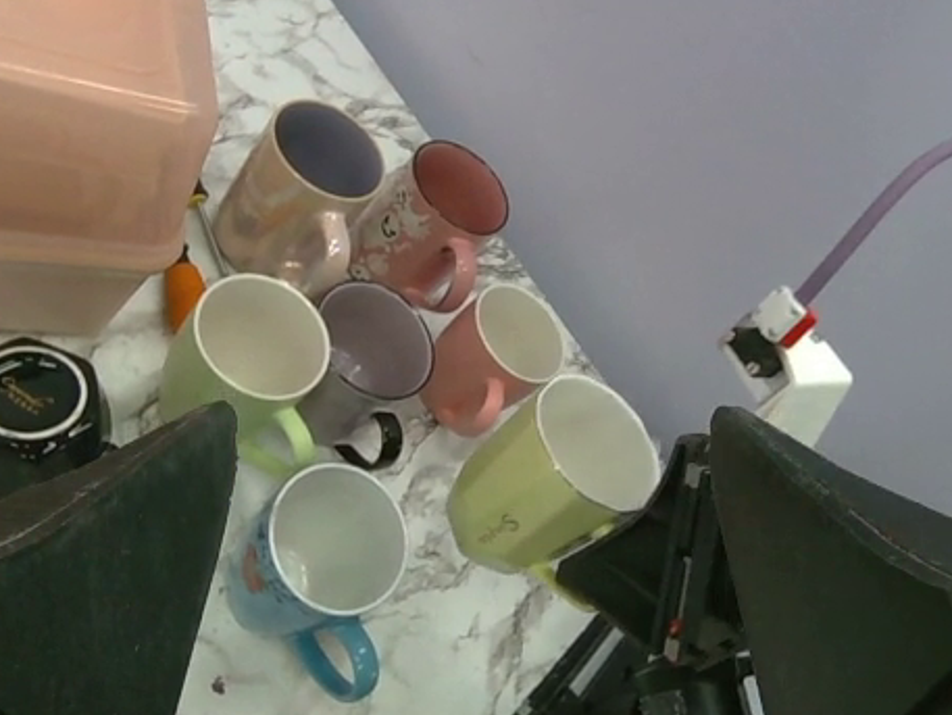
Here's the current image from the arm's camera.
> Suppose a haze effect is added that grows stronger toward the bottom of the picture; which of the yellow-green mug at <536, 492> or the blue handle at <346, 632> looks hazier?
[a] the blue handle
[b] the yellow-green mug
a
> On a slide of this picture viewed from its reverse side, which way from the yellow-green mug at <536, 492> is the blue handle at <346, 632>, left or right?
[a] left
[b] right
b
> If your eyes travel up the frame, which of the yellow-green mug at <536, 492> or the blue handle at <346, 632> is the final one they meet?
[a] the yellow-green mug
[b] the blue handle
a
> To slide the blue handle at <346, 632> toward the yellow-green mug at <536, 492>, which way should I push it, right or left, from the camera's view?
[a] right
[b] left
a
